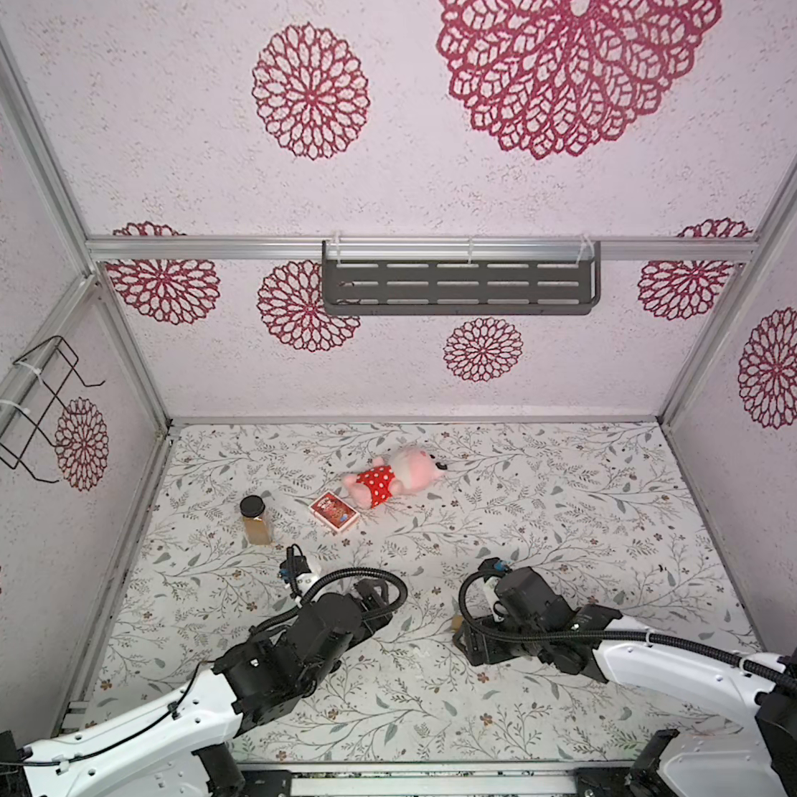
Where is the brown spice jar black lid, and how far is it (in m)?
(256, 526), 0.974 m
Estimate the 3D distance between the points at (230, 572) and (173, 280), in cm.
56.2
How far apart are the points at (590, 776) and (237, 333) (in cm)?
99.6
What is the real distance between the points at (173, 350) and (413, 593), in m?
0.709
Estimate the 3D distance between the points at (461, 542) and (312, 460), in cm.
37.3
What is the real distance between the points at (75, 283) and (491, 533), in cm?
88.7
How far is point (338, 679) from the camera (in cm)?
86.2
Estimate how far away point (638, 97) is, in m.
0.791
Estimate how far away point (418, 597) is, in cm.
95.6
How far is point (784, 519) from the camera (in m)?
0.920
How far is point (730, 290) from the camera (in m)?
1.017
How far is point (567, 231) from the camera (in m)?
0.946
